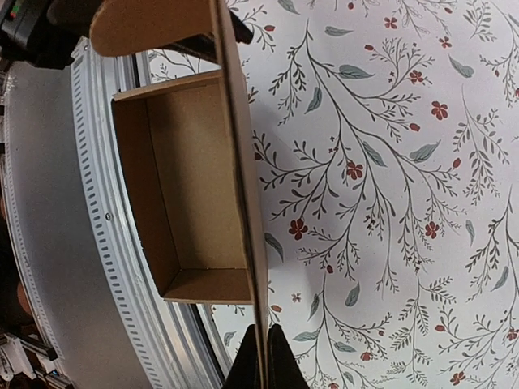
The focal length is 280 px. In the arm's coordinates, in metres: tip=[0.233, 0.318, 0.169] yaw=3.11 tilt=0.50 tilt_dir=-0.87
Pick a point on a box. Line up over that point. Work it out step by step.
Box: pixel (184, 133)
Spot straight below the gripper: (324, 239)
Gap right in the image ≈ -0.103 m
Gap up in the image ≈ 0.095 m
Image right, in the arm's axes = (cos(yaw), sin(yaw)) = (cos(3.11), sin(3.11)) = (-1.000, 0.032)
Image up, in the arm's axes = (-sin(yaw), cos(yaw)) = (-0.032, -1.000)
Move = gap right × image right + gap up × image up = -0.103 × (-1.000, 0.032) + 0.095 × (-0.032, -1.000) = (0.100, -0.098) m
Target = tip + move = (0.233, 0.318) + (0.100, -0.098) = (0.333, 0.220) m
Distance to move = √(0.100² + (-0.098)²) = 0.140 m
Lined up to begin with (within 0.02 m)? 0.140 ≥ 0.02, so no
